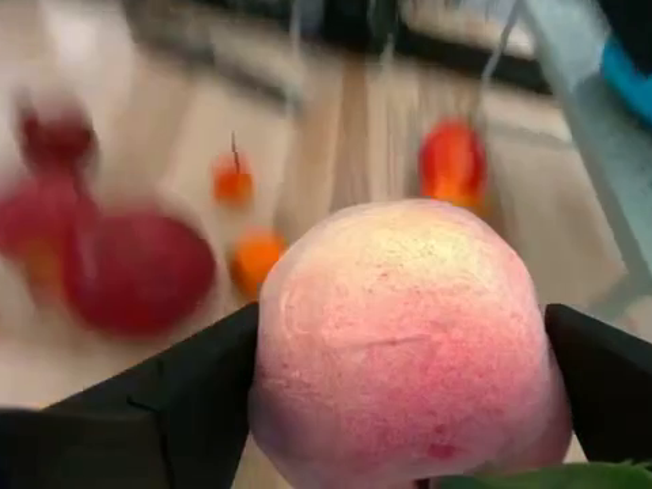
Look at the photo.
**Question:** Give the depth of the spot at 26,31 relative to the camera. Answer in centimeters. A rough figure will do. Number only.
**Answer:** 42

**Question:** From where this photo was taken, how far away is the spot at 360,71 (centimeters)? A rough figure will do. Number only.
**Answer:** 49

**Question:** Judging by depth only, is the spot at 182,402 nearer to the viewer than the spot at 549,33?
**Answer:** Yes.

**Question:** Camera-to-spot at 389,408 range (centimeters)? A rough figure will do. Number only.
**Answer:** 8

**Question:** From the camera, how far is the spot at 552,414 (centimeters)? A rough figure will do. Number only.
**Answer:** 8

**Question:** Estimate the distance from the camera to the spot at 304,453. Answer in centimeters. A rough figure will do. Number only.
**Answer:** 8

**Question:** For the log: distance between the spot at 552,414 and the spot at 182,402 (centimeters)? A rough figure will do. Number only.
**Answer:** 7

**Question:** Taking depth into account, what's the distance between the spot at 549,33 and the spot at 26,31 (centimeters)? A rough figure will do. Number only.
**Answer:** 45

